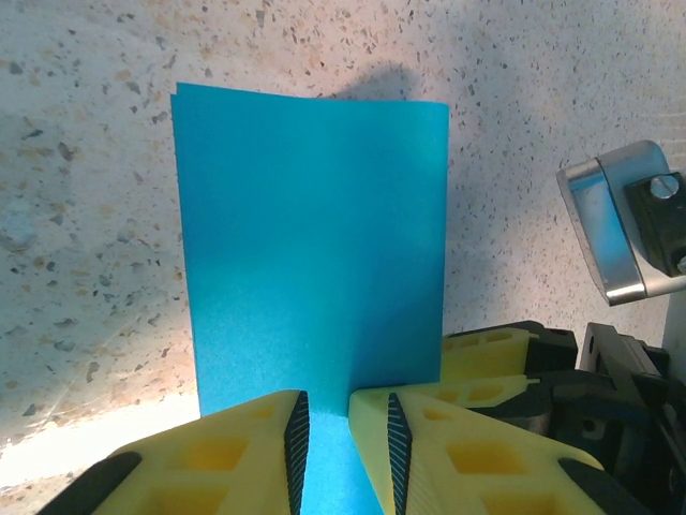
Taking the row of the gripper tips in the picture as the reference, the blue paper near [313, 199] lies above it.
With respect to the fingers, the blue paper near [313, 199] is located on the left.
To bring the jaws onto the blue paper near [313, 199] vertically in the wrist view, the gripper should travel 1 inch up.
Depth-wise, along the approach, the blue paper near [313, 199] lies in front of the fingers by 2 inches.
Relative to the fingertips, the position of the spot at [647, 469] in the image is lower.
